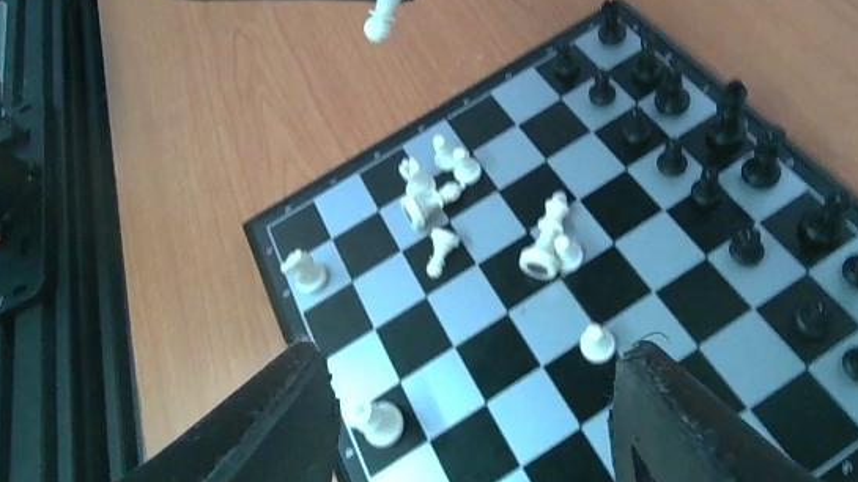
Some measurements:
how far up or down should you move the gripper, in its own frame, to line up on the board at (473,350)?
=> Down 0.146 meters
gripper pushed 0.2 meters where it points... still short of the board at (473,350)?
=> No
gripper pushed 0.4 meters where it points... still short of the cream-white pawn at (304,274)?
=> No
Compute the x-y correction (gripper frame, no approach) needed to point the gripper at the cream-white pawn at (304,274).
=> Left 0.091 meters; down 0.129 meters
